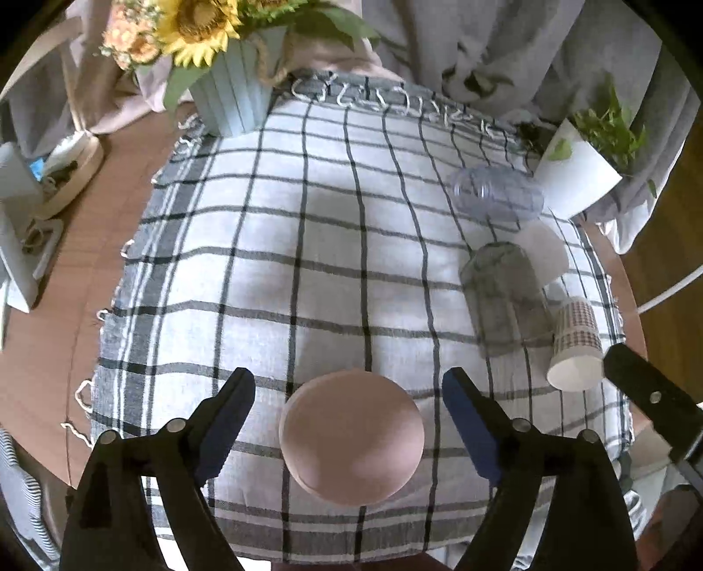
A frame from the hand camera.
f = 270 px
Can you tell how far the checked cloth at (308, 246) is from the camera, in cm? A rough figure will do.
Approx. 24 cm.
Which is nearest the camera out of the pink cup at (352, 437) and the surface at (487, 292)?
The pink cup at (352, 437).
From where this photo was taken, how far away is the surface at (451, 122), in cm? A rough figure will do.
Approx. 39 cm.
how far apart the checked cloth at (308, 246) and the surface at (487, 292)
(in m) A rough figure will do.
Approx. 0.17 m.
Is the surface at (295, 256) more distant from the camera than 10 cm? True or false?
True.
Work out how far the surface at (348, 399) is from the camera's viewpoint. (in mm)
Approx. 100 mm.
